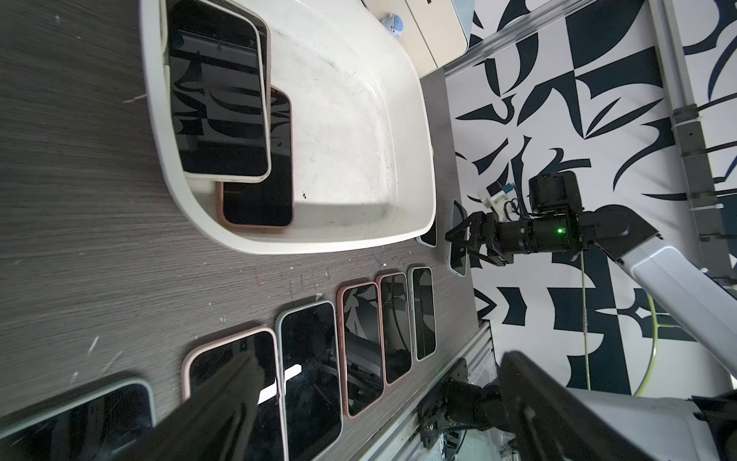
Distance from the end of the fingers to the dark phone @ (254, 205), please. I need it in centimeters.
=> Approximately 21.1 cm
